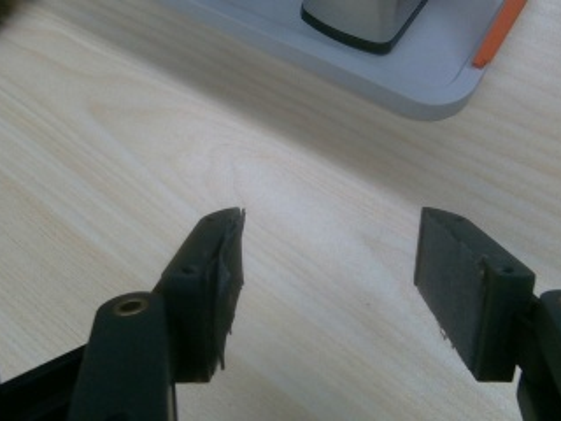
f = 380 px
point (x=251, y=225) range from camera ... 16.9 cm
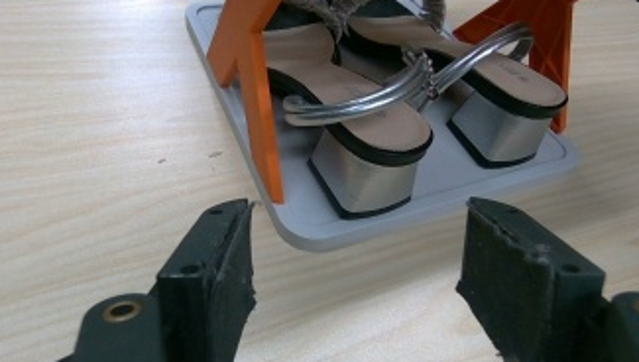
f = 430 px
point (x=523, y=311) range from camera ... 7.5 cm
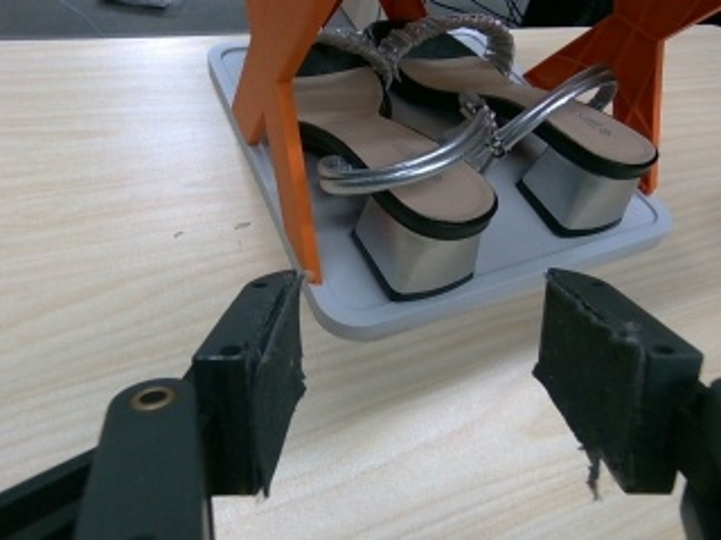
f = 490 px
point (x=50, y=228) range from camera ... 25.0 cm
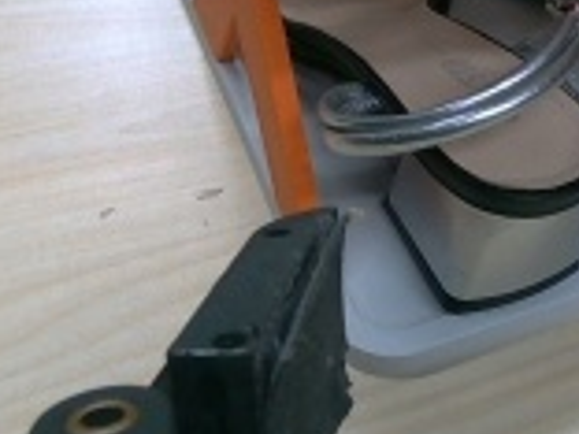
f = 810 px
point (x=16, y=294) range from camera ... 26.3 cm
